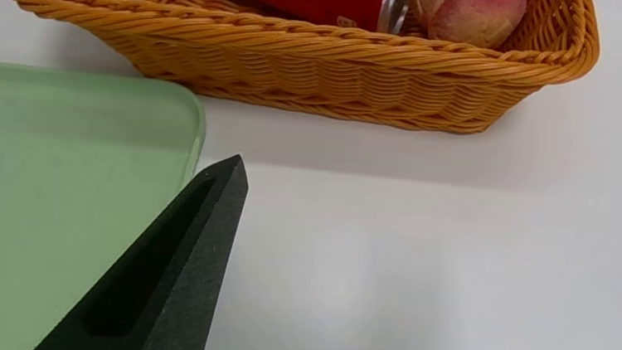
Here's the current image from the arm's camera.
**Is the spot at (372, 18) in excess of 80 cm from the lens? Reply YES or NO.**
NO

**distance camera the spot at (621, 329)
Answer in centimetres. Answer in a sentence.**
The spot at (621, 329) sits 26.1 cm from the camera.

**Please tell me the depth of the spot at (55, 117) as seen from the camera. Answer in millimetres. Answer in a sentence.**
The distance between the lens and the spot at (55, 117) is 351 mm.

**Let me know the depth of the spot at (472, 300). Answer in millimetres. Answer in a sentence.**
Looking through the camera, the spot at (472, 300) is about 274 mm away.

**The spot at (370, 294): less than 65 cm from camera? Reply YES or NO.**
YES

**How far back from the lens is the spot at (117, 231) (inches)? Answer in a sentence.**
The spot at (117, 231) has a depth from the camera of 11.9 in.

